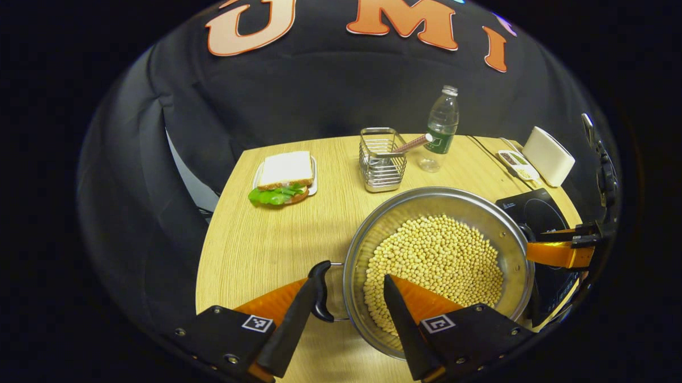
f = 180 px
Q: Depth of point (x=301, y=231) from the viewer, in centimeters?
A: 29.8 centimeters
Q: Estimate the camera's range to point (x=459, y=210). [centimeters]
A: 24.2 centimeters
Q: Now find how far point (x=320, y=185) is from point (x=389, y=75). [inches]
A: 16.8 inches
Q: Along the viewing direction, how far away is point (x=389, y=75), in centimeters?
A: 42.5 centimeters
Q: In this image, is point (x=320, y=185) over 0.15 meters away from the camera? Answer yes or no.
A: Yes
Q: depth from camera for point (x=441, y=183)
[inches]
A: 14.8 inches
